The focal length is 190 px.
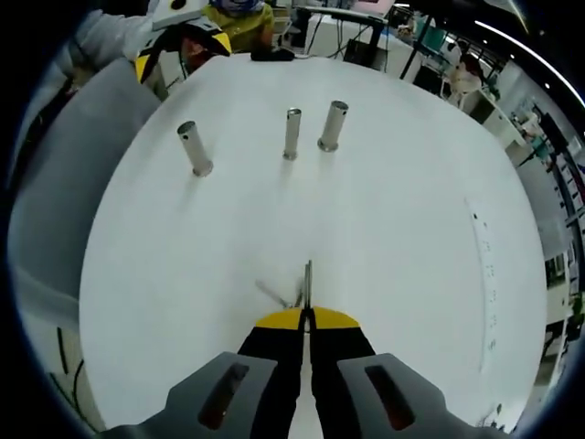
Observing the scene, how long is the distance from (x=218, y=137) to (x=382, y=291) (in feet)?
0.868

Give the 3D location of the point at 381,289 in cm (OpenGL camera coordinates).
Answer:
(7.7, -6.4, -16.8)

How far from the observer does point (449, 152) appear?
288mm

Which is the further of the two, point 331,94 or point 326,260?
point 331,94

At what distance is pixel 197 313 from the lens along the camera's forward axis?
0.139m

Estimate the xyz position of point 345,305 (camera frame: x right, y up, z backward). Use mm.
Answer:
(40, -73, -159)

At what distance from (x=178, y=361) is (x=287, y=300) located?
0.406ft

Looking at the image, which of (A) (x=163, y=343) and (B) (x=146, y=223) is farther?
(B) (x=146, y=223)

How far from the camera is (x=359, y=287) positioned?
166mm

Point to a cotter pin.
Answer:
[309,277]

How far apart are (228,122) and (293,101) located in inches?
4.47

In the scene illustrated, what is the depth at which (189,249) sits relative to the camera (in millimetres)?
161

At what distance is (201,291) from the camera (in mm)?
147

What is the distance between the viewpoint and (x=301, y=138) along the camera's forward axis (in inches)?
9.20

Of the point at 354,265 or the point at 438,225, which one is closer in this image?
the point at 354,265

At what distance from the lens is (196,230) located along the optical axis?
16.9 cm

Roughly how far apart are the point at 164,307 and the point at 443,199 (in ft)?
1.203

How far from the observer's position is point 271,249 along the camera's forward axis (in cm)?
17.2
